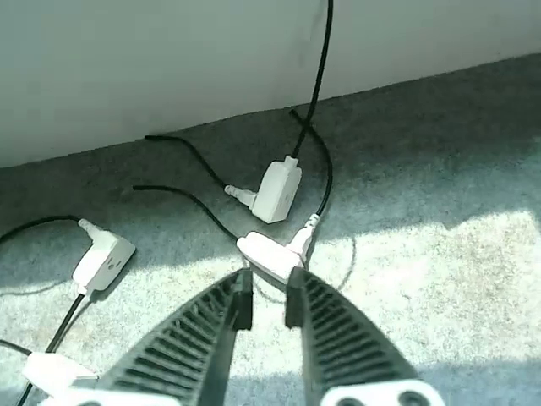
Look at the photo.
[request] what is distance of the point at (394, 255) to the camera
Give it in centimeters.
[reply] 30.8 cm
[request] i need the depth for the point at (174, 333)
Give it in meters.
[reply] 0.096 m
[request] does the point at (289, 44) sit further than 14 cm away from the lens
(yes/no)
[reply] yes
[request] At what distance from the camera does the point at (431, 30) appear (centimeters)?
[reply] 31.6 cm
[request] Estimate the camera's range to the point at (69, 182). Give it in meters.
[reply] 0.399 m
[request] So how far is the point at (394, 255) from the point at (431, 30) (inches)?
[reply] 7.4 in
